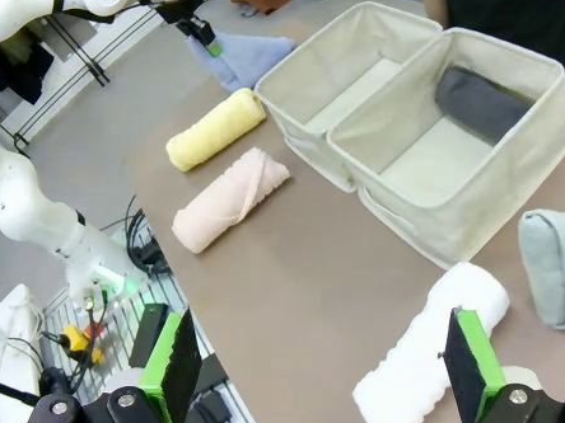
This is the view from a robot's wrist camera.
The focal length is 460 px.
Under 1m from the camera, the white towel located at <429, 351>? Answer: yes
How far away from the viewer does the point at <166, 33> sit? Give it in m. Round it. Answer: 3.8
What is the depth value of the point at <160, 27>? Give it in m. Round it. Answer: 4.0
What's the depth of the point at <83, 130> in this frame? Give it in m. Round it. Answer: 3.5
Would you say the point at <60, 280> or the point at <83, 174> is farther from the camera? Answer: point at <83, 174>
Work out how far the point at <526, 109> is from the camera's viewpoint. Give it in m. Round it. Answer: 0.6
